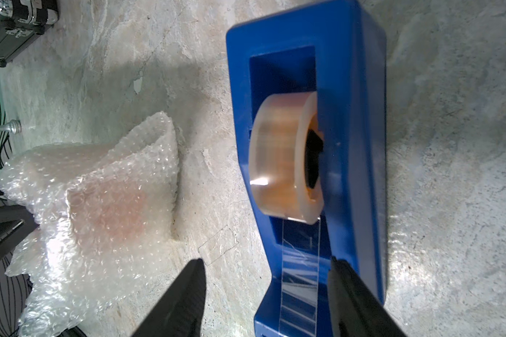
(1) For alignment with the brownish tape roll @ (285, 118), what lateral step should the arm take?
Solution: 0.8 cm right
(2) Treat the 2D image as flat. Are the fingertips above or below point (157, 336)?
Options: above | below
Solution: above
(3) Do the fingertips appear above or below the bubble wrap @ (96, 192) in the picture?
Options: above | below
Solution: below
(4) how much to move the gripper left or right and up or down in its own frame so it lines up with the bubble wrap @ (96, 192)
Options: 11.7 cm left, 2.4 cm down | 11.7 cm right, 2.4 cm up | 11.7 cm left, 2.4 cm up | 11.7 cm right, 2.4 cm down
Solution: 11.7 cm left, 2.4 cm down
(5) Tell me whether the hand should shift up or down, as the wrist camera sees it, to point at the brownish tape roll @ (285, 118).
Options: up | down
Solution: up
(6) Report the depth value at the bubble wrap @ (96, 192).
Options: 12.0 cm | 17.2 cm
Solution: 17.2 cm
